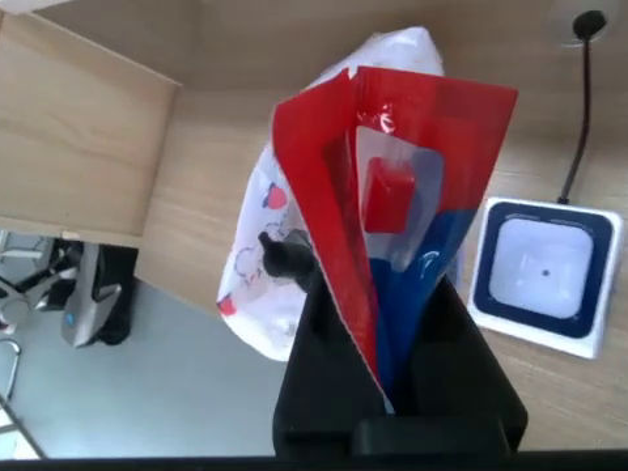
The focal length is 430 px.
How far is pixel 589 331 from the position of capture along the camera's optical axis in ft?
0.931

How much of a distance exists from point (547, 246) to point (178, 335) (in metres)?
1.707

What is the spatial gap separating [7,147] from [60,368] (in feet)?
7.136

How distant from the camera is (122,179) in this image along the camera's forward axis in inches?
27.53

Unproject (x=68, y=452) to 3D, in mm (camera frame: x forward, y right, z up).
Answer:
(2179, -1235, -1094)

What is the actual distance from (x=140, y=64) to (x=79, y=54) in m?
0.080

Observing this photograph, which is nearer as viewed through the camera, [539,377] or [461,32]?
[539,377]

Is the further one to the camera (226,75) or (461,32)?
(226,75)

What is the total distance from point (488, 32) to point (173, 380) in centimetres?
174.9

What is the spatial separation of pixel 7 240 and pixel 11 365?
788mm

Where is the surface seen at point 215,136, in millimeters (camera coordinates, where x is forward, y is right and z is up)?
(642, -147, 149)

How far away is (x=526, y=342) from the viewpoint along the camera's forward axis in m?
0.357

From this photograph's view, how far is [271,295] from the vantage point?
47.8 cm

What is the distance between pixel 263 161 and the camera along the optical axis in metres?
0.489

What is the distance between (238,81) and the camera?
0.626 meters

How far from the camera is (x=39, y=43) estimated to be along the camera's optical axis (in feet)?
1.851

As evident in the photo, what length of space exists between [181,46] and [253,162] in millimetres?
257

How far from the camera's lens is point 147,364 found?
74.37 inches

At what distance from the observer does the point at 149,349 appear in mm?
1890

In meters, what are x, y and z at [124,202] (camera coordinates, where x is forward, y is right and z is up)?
(0.712, -0.311, 0.056)

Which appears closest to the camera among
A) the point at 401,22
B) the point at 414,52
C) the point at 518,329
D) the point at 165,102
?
the point at 518,329

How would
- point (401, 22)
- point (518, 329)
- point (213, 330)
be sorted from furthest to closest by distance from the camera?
point (213, 330)
point (401, 22)
point (518, 329)

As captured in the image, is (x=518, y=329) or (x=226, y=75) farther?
(x=226, y=75)
